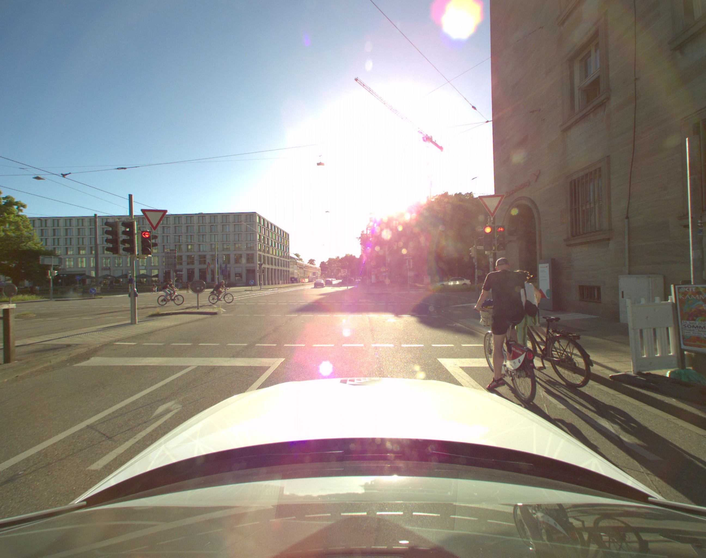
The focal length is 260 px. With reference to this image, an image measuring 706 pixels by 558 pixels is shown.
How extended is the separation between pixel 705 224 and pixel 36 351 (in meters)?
14.8

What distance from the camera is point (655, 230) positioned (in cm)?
663

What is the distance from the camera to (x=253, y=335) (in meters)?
7.34

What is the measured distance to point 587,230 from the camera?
882 centimetres

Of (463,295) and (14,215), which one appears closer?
(463,295)

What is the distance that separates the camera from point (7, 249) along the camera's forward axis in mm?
35421

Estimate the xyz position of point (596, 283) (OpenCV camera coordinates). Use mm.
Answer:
(7544, 199, 8356)

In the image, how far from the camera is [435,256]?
41743 millimetres

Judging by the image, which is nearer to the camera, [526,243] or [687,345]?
[687,345]

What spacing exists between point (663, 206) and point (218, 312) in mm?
14941

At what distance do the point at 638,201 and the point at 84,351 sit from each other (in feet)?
45.8

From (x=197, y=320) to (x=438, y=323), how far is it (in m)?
9.03

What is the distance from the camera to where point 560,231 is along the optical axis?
979cm

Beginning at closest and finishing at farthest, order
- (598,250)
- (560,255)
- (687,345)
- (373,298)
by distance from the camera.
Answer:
(687,345)
(598,250)
(560,255)
(373,298)

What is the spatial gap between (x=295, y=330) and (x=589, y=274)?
9609mm

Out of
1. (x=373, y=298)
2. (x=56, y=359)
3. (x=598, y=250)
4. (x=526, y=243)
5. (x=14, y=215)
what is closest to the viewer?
(x=56, y=359)

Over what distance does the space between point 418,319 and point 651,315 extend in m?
6.85

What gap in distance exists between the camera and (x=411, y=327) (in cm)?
870

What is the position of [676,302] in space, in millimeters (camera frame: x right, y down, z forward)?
(4378, 339, 3628)

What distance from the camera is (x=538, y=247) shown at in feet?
36.1

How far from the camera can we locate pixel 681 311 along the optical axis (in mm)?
3597

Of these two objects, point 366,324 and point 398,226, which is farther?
point 398,226

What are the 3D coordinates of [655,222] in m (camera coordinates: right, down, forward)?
(7.47, -1.36, 6.63)
